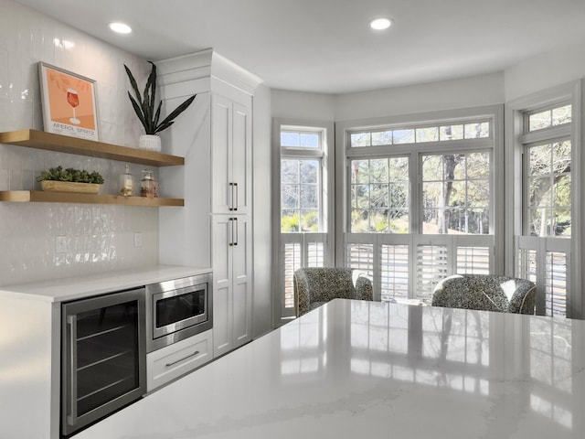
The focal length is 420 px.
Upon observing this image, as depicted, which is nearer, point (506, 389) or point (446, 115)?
point (506, 389)

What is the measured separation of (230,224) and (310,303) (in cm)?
105

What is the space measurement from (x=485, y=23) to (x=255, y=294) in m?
3.05

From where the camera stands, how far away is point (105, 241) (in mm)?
3109

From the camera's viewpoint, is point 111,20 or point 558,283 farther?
point 558,283

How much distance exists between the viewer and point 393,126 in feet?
14.8

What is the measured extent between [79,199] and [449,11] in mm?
2673

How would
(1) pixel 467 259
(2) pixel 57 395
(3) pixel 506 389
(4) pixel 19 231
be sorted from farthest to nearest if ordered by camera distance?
1. (1) pixel 467 259
2. (4) pixel 19 231
3. (2) pixel 57 395
4. (3) pixel 506 389

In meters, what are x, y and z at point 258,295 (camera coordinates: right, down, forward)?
(-0.35, 0.78, 4.29)

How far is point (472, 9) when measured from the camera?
2721 mm

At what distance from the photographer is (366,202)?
466 centimetres

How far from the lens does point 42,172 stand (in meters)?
2.67

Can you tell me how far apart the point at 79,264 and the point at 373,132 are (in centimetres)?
321

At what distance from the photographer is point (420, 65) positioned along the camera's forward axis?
12.3ft

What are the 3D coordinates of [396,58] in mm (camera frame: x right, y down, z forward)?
(888, -1381, 3574)

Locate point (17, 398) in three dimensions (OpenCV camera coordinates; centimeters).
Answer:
(-148, 97, 226)

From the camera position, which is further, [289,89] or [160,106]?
[289,89]

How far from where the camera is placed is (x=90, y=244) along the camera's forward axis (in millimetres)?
2992

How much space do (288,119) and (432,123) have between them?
1.52m

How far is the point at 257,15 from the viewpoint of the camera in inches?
109

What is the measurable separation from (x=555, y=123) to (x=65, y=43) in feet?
12.7

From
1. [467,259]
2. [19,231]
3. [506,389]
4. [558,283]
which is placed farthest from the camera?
[467,259]

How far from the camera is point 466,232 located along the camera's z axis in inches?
166
